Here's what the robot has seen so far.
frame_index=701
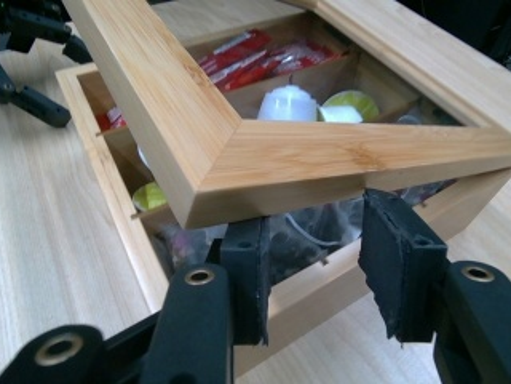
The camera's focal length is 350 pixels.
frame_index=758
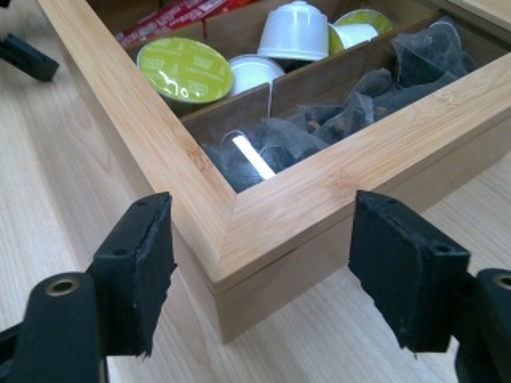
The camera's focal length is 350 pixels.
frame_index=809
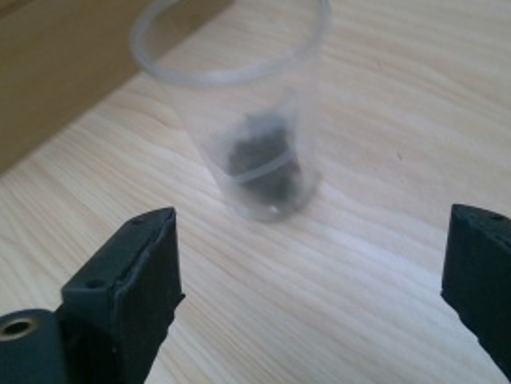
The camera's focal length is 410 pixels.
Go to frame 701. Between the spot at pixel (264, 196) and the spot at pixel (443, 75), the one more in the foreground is the spot at pixel (264, 196).
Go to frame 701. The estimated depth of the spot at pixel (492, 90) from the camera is 375 millimetres.
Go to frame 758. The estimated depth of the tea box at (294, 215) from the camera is 123 millimetres.
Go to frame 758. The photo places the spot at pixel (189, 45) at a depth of 200 millimetres.
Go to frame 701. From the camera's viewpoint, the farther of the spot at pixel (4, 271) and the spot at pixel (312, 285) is the spot at pixel (4, 271).
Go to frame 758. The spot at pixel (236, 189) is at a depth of 153 millimetres.
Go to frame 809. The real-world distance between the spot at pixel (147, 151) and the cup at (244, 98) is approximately 127 millimetres.
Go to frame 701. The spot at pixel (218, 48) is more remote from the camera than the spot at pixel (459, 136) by 107 millimetres.
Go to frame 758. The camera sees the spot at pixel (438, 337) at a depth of 77 millimetres.
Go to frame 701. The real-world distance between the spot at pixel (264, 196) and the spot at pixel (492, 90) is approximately 412 millimetres.
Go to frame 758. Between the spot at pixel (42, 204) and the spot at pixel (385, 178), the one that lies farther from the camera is the spot at pixel (42, 204).
